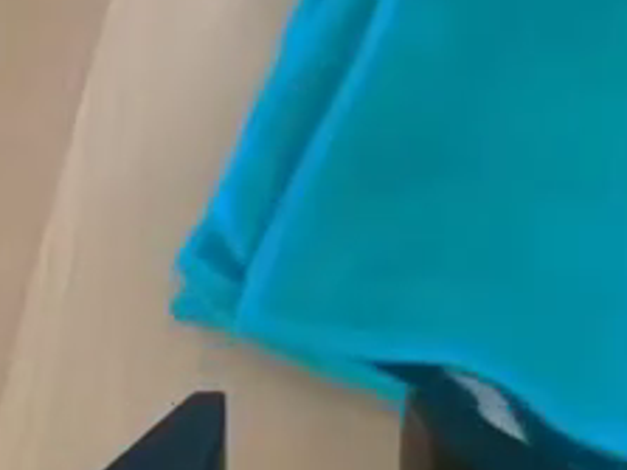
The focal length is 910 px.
Q1. Estimate the camera's range to the point at column 411, row 192.
1: 4.2 inches
2: 14.0 inches
3: 7.7 inches
A1. 3

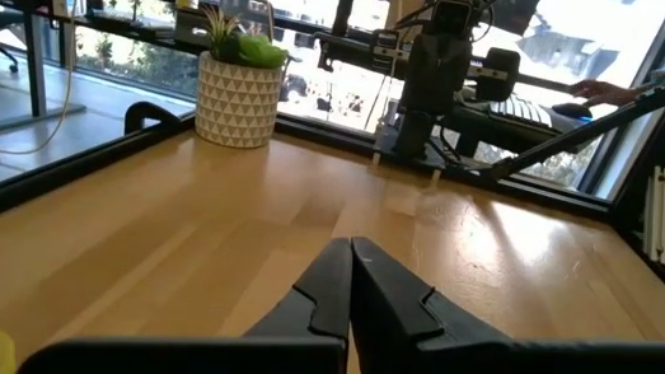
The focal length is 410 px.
Q2. Estimate the camera's range to the point at column 574, row 321.
1: 33.4 inches
2: 137.2 inches
3: 16.5 inches
4: 67.7 inches
A2. 3

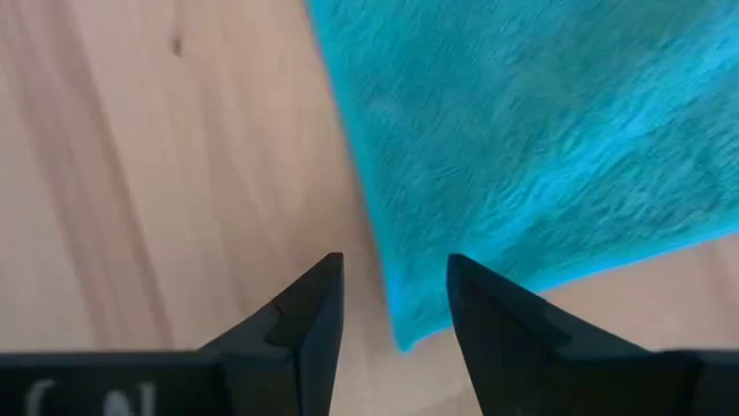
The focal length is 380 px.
Q3. Estimate the camera's range to the point at column 568, row 341.
1: 1.7 inches
2: 0.8 inches
3: 2.4 inches
4: 1.2 inches
A3. 3

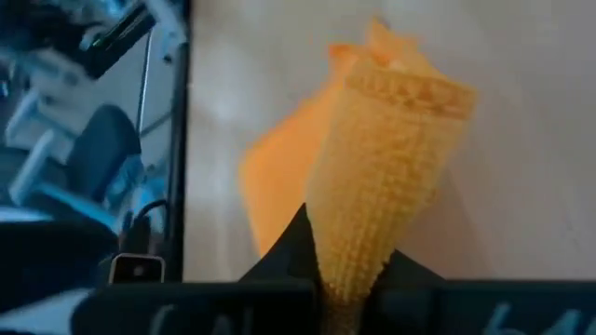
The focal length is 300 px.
Q4. Estimate the camera's range to the point at column 538, row 191.
1: 1.2 inches
2: 2.6 inches
3: 5.6 inches
A4. 3

